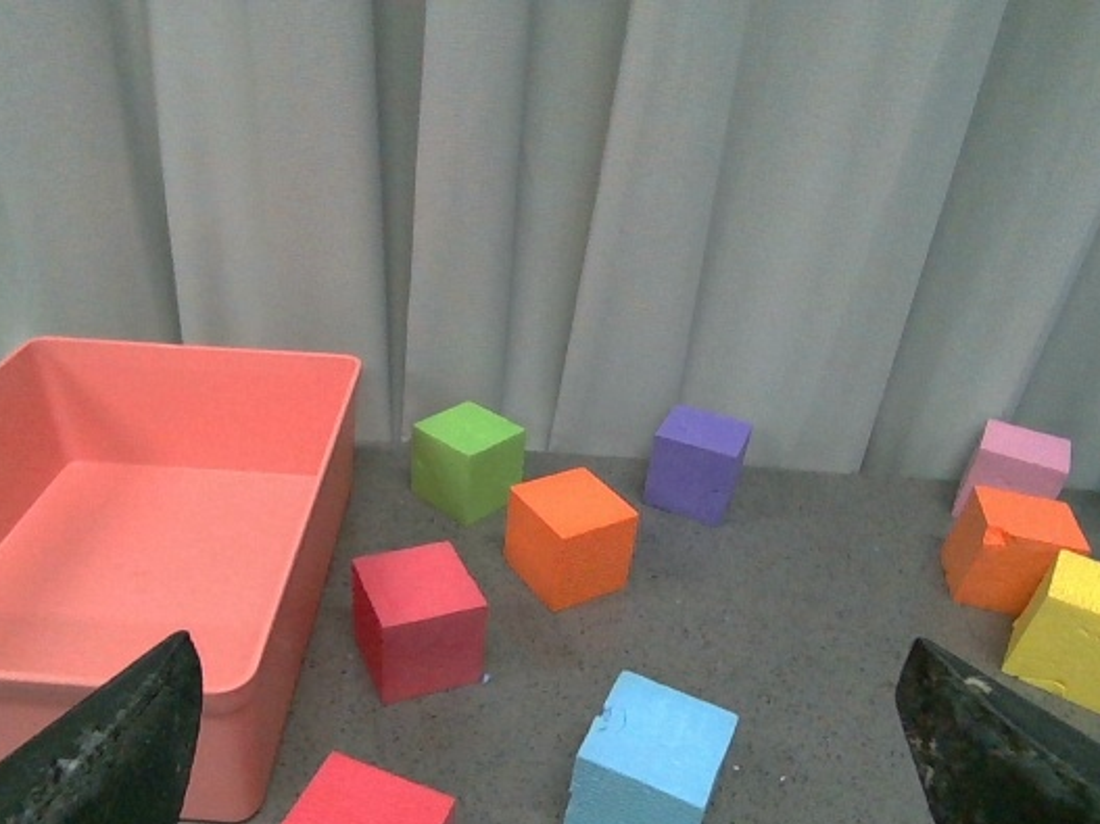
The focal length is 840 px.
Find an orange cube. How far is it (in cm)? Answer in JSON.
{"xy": [1007, 537], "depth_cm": 53.3}
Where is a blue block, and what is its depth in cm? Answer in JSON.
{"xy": [656, 749], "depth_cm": 37.0}
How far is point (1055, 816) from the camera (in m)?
0.076
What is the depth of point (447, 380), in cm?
67.6
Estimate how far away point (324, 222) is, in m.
0.613
